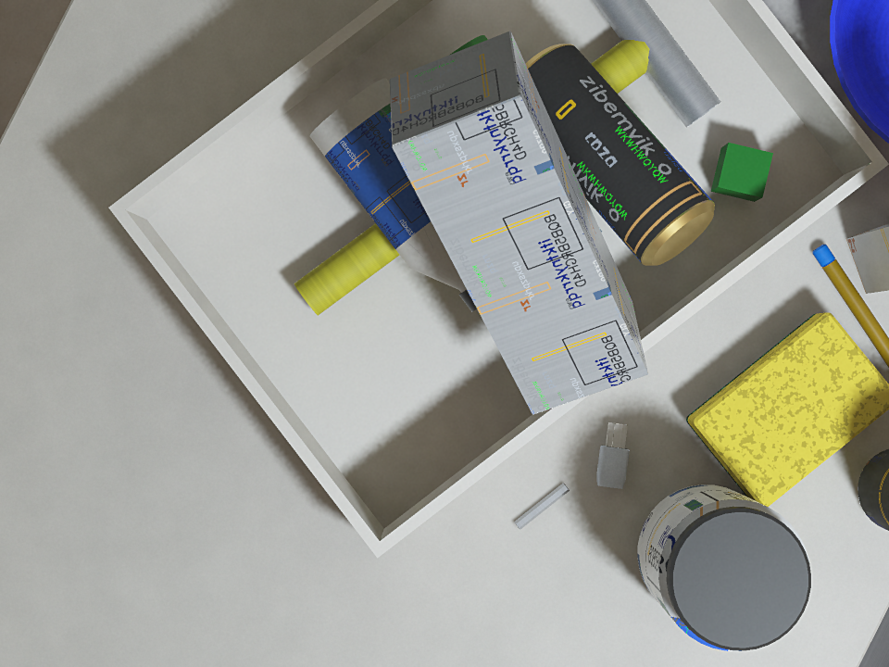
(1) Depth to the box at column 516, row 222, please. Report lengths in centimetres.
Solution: It's 89 cm away.
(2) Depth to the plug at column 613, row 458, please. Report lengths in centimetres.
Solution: It's 106 cm away.
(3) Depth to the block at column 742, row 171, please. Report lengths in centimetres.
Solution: It's 104 cm away.
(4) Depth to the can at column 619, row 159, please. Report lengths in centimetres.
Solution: It's 95 cm away.
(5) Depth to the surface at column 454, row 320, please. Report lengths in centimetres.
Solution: It's 107 cm away.
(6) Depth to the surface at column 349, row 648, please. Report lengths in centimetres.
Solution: It's 107 cm away.
